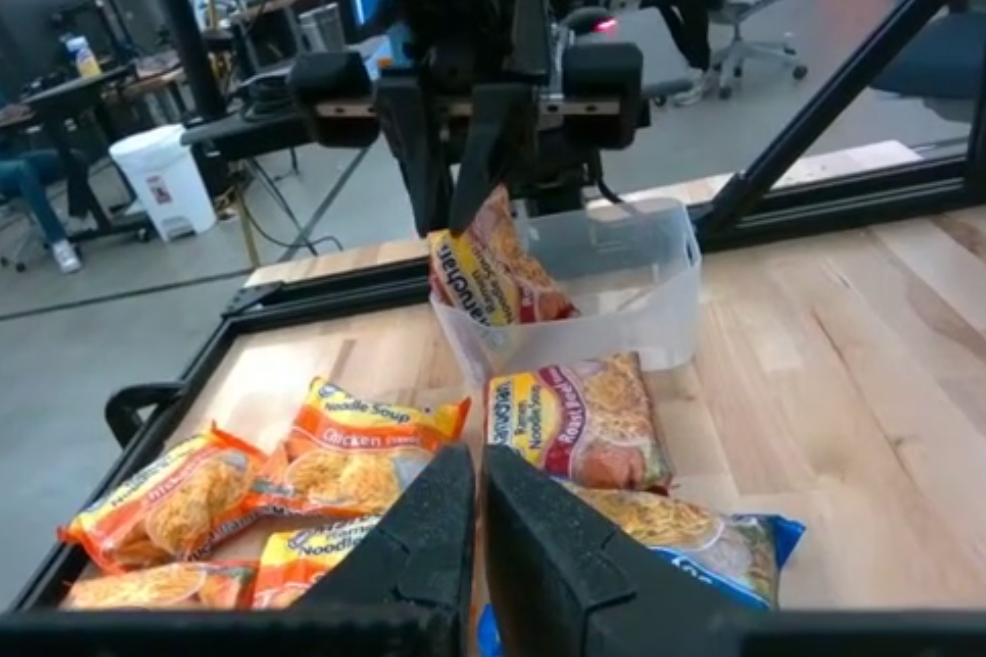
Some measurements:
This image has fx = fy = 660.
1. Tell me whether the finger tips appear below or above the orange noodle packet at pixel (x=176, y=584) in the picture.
above
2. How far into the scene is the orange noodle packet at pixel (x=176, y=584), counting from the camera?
~395 mm
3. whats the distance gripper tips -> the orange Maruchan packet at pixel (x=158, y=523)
~386 mm
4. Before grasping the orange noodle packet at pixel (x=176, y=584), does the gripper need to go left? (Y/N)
Y
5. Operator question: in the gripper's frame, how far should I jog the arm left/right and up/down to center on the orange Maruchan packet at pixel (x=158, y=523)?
left: 182 mm, then down: 198 mm
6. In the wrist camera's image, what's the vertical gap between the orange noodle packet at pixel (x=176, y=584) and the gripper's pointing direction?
down: 208 mm
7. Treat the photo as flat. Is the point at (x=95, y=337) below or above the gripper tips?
above
